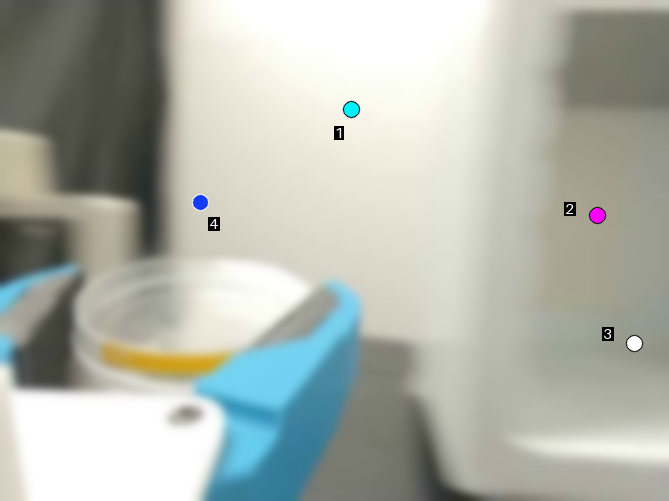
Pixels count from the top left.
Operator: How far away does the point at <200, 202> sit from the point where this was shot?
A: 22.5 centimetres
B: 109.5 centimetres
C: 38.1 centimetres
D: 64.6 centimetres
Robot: B
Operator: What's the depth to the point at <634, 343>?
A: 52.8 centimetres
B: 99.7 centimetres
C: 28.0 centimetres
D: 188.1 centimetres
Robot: A
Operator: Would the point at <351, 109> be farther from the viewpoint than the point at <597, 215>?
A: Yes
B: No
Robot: A
